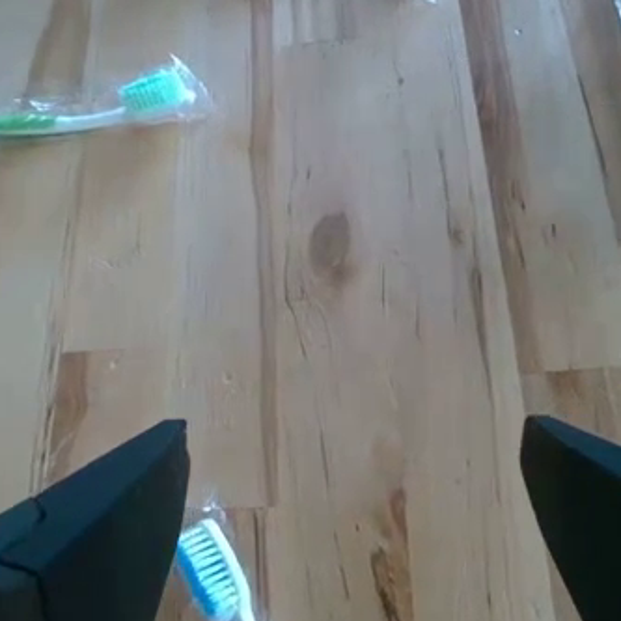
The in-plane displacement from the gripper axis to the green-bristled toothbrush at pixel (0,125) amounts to 15.6 cm left and 4.9 cm up.
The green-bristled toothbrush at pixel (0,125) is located 25.9 cm from the end effector's fingertips.
